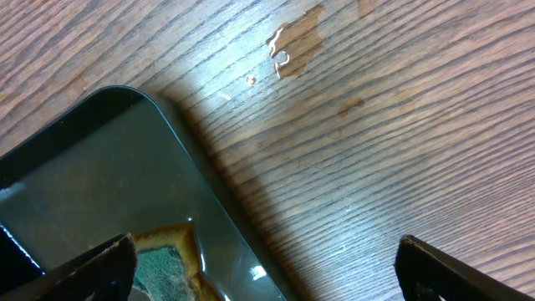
Determine the axial distance between the fingertips and the black tray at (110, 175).
96 millimeters along the approach axis.
distance left right from fingers to the black tray?
111 millimeters left or so.
